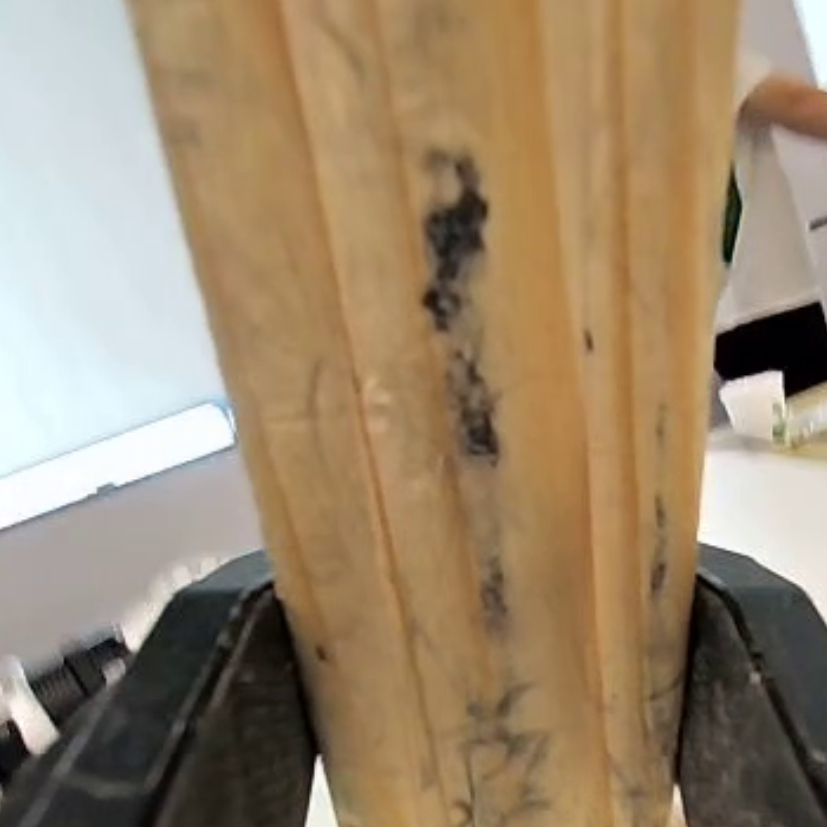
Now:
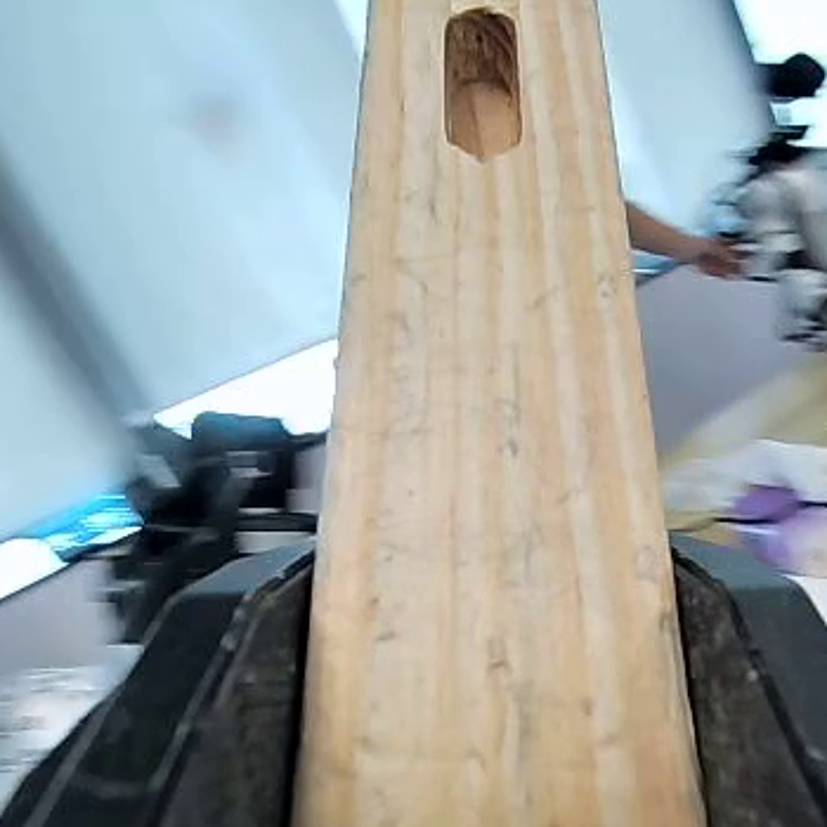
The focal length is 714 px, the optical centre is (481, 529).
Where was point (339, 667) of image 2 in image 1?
moved
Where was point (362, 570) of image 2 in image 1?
moved
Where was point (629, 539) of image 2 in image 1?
moved
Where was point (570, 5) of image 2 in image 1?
out of view
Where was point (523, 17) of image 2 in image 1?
out of view
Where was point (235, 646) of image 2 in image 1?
on the gripper
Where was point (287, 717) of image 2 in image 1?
on the gripper
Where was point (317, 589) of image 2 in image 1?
on the gripper
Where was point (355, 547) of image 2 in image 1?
moved
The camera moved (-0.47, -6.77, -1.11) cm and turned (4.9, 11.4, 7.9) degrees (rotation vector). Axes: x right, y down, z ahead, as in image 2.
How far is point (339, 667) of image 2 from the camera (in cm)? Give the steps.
Same point in image 1: it moved, so can't triangulate
Estimated depth ≈ 7.3 cm
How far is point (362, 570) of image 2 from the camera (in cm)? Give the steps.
Same point in image 1: it moved, so can't triangulate
Estimated depth ≈ 7.7 cm
